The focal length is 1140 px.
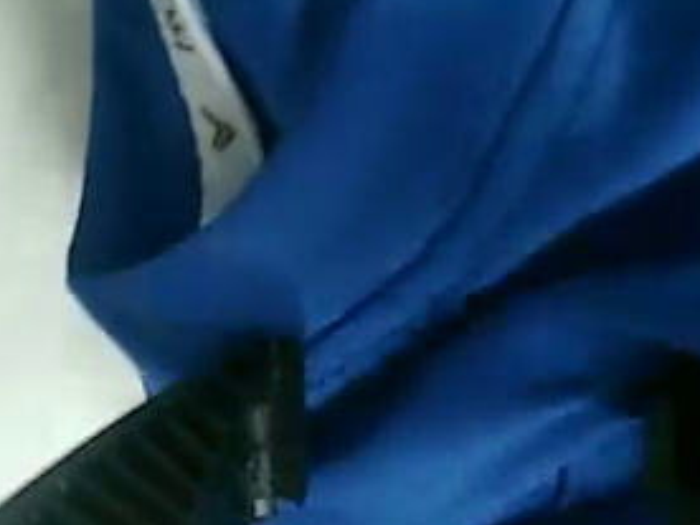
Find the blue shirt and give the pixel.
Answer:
[675,59]

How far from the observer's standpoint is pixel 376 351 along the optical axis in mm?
131

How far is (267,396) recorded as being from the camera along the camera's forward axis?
122 mm

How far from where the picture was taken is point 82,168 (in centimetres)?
13.9

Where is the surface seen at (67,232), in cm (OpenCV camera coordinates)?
(-3.5, -0.4, 14.1)

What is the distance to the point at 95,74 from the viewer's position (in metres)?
0.135

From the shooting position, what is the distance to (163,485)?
0.106m

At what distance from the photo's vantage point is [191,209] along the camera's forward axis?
0.136 m

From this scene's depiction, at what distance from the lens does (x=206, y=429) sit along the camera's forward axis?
115 millimetres

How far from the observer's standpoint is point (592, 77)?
0.113m

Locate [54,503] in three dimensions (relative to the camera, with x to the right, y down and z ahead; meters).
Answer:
(-0.026, 0.021, 0.103)
